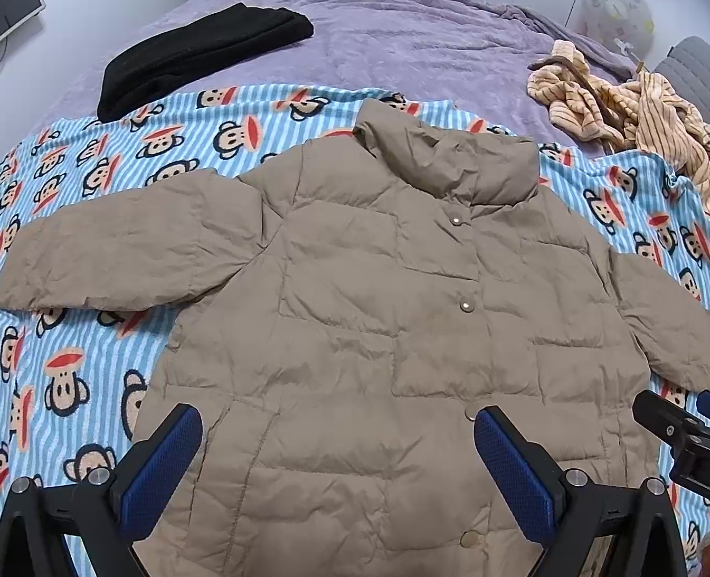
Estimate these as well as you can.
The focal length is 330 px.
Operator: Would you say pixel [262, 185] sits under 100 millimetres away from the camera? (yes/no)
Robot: No
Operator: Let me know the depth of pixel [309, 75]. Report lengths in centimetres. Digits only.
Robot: 47.9
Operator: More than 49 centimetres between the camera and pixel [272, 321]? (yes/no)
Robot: No
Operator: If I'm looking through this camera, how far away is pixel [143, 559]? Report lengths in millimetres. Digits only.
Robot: 151
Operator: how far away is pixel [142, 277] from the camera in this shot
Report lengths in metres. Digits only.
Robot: 0.259
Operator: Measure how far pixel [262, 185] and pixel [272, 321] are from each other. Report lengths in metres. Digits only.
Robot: 0.152
